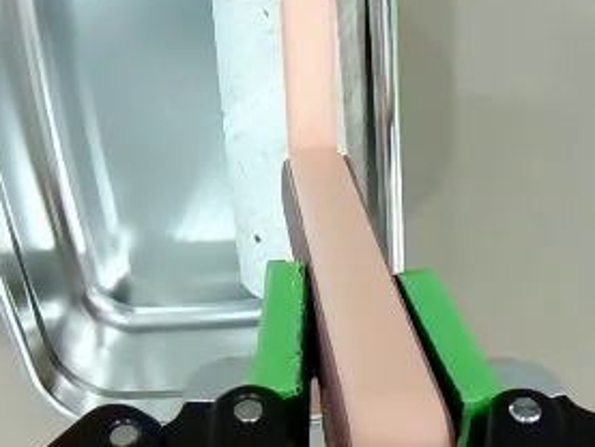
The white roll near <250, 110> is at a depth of 21.7 centimetres.
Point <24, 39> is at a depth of 24.5 centimetres.
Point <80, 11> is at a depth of 24.7 centimetres.
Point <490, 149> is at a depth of 27.3 centimetres.
